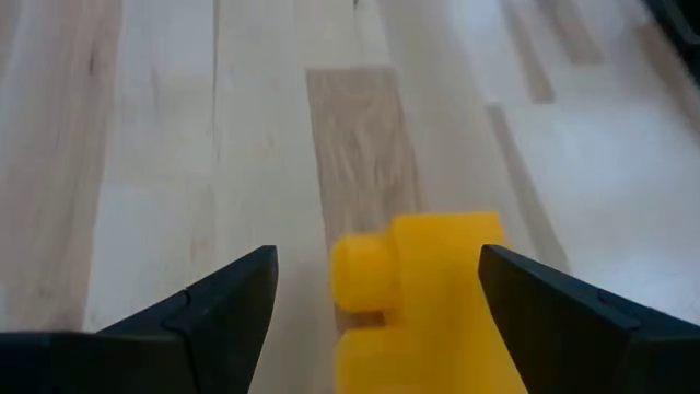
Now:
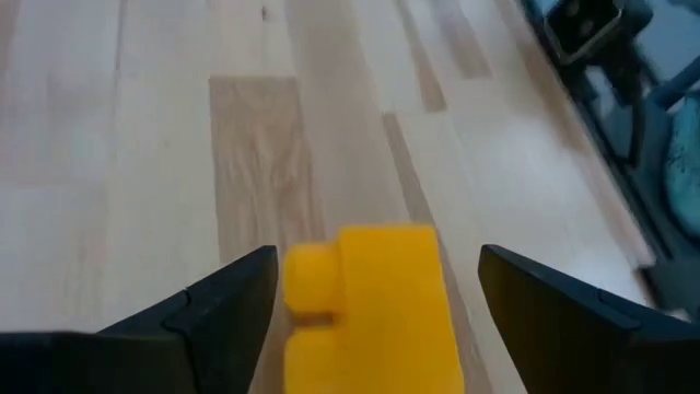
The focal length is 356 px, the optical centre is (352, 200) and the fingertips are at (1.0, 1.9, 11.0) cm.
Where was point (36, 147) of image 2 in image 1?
[146, 146]
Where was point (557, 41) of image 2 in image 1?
[682, 18]
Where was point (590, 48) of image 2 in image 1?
out of view
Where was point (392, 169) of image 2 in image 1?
[500, 165]
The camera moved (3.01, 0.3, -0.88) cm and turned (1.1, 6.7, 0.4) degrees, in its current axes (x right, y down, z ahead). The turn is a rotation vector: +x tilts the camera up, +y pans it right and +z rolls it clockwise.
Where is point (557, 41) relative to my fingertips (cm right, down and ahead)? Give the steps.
Same point in image 1: (682, 18)
Lens distortion: small
With the camera's turn undone = (682, 18) rotated by (-1.1, -6.7, -0.4) degrees = (608, 41)
Disparity in x = 608 - 557 = 51 px
Pixels from centre = 608 - 352 = 256 px
Depth = (focal length * move right - pixels from centre * move ahead) / disparity = (356 * 3.01 - 256 * (-0.88)) / 51 = (1071.56 - (-225.28)) / 51 = 1296.84 / 51 = 25.4 cm
Right of the camera: about 14.8 cm
Down from the camera: about -11.6 cm
Offset = (right, down, depth) - fingertips = (14.8, -11.6, 25.4) - (1.0, 1.9, 11.0) = (13.8, -13.5, 14.4) cm
Would closing now pinch that exact spot? no
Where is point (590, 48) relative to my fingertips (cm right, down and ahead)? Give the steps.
Same point in image 1: out of view, so can't triangulate
Depth by eye: about 23.0 cm
Right of the camera: about 15.6 cm
Down from the camera: about -10.0 cm
Offset = (right, down, depth) - fingertips = (15.6, -10.0, 23.0) - (1.0, 1.9, 11.0) = (14.6, -11.9, 12.0) cm
Would closing now pinch that exact spot? no
